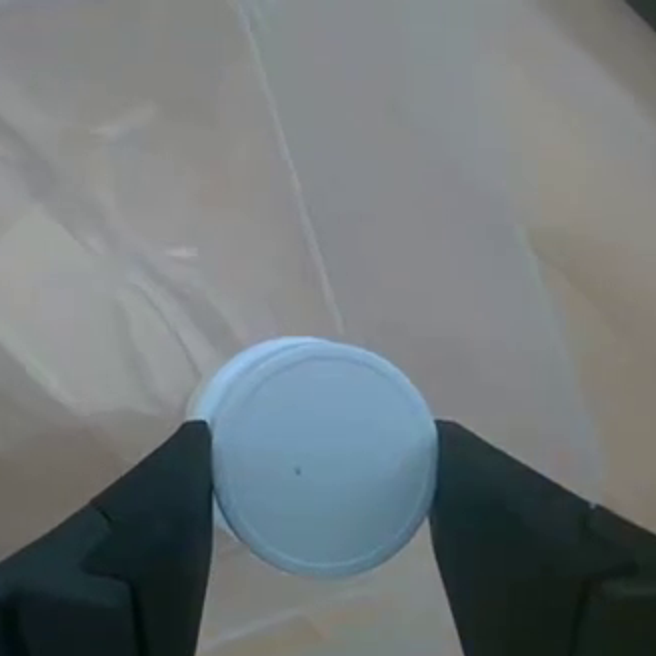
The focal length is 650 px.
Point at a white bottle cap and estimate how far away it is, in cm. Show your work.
Location: (315, 411)
Edge pixels: (289, 339), (357, 573)
Size in pixels = √((357 − 289)² + (573 − 339)²) = 244 px
Actual size ≈ 3.7 cm
Depth = focal length × actual size ÷ size in pixels = 650 × 3.7 ÷ 244 = 9.9 cm
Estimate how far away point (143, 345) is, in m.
0.184
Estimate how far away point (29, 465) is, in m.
0.175
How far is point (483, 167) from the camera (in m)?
0.213
